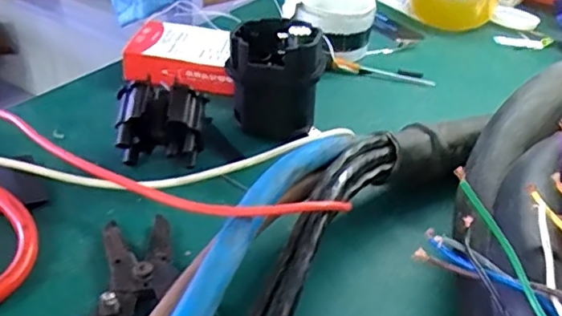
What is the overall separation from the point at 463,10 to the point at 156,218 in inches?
19.09

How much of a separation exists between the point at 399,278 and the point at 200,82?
0.250 metres

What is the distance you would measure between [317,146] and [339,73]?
23.6 cm

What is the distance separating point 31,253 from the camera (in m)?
0.331

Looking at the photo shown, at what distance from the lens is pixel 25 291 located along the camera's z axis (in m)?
0.316

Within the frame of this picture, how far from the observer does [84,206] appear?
14.70 inches

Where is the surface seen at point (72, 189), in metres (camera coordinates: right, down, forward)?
(-0.131, 0.020, 0.375)

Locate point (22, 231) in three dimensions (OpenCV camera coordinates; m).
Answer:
(-0.142, 0.040, 0.327)

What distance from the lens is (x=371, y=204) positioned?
1.326ft

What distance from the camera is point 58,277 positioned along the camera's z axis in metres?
0.326

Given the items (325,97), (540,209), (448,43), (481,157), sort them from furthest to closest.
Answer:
1. (448,43)
2. (325,97)
3. (481,157)
4. (540,209)

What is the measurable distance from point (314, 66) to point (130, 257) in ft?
0.631

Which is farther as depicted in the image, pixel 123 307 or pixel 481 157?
pixel 481 157

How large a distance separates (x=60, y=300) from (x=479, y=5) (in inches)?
22.59

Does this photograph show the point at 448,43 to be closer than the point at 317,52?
No

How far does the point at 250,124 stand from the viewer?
46.9 centimetres

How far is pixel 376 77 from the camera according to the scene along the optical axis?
0.577 metres

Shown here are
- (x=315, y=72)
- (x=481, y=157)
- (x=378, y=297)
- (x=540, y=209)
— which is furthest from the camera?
(x=315, y=72)

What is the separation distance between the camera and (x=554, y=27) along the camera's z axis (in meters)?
0.704

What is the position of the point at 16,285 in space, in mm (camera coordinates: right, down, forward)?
(-139, 67, 313)

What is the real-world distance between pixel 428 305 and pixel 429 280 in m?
0.020

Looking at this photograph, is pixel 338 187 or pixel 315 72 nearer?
pixel 338 187

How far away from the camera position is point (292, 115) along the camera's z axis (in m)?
0.466
